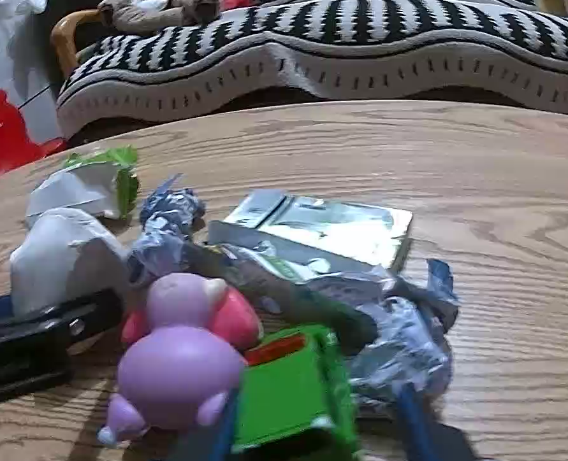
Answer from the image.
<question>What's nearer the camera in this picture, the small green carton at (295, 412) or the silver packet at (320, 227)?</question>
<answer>the small green carton</answer>
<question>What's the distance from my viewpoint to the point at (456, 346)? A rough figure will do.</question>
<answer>roughly 149 mm</answer>
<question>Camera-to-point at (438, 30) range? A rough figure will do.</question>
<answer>roughly 664 mm</answer>
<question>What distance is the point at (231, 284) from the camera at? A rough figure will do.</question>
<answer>roughly 174 mm</answer>
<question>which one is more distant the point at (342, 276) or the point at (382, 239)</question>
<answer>the point at (382, 239)</answer>
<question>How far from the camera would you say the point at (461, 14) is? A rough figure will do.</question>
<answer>roughly 677 mm</answer>
